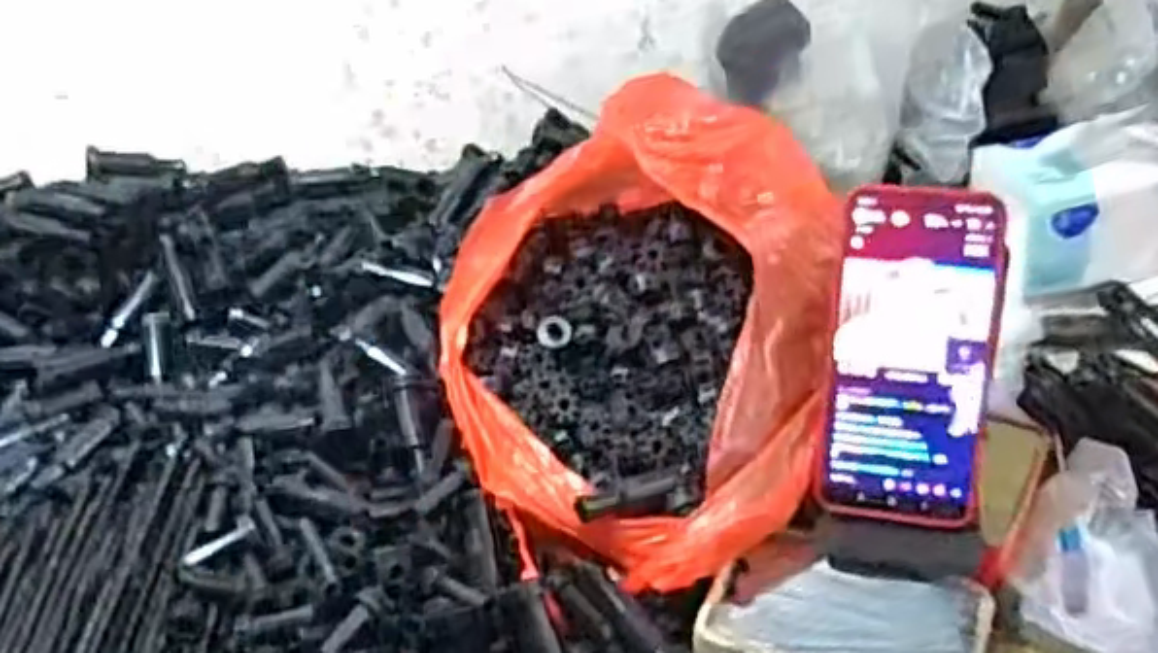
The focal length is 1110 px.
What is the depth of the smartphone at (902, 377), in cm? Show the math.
Edges: (933, 187), (896, 522)
Actual size across the view ≈ 16.7 cm
Apparent size = sqrt((933 - 896)^2 + (522 - 187)^2) = 337 px
Distance from the camera = focal length * actual size / apparent size = 1110 * 16.7 / 337 = 55.0 cm
